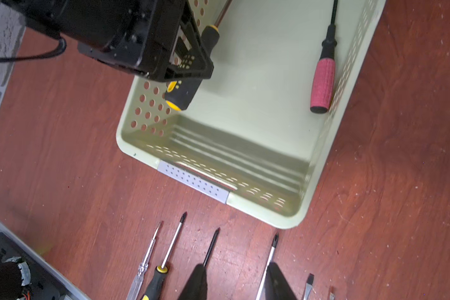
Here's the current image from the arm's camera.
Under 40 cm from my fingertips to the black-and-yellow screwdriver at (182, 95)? yes
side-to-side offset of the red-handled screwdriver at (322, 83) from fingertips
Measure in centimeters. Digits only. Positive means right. 9
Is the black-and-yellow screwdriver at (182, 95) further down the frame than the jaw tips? no
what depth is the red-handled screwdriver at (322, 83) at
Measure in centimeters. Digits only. 23
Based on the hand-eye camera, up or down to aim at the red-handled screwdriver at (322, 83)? up
